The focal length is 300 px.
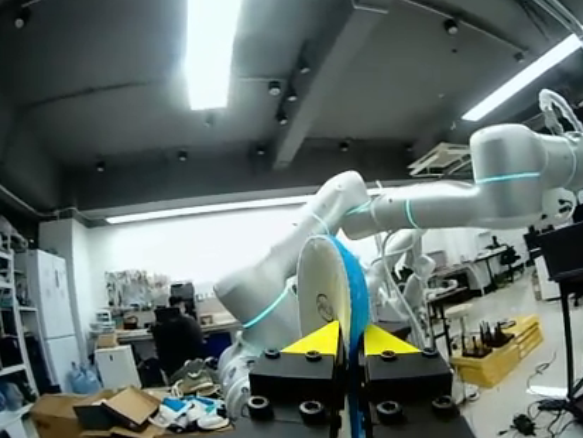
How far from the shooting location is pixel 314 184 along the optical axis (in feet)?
16.25

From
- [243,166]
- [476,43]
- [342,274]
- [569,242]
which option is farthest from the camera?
[243,166]

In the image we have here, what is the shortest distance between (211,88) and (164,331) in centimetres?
241.3

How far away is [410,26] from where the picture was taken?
254.6 cm

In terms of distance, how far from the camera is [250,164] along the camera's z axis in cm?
481.4

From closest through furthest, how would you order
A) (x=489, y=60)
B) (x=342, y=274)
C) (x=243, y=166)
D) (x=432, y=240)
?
(x=342, y=274), (x=489, y=60), (x=243, y=166), (x=432, y=240)

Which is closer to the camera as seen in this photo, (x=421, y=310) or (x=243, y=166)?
(x=421, y=310)

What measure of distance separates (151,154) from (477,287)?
6313 mm

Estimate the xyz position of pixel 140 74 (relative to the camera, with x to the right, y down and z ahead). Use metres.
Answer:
(-1.711, -1.506, 2.660)

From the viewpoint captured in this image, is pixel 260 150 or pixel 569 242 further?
pixel 260 150

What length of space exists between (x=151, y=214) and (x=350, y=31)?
395.2cm

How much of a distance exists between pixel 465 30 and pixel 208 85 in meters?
2.91

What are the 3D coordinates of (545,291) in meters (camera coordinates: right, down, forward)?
(3.294, 1.015, 2.801)

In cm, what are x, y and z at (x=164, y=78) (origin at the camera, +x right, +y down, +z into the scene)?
(-147.5, -150.4, 283.6)

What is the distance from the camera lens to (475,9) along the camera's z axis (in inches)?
75.32

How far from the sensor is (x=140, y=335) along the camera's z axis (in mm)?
3820

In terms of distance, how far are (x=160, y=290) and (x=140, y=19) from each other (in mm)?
3840

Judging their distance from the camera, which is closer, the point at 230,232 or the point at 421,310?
the point at 421,310

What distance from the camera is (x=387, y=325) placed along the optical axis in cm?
143.5

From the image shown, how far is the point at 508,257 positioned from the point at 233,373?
6910mm

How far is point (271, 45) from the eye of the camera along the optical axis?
8.881 ft

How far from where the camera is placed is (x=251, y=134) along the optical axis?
4342mm

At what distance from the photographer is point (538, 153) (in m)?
0.38
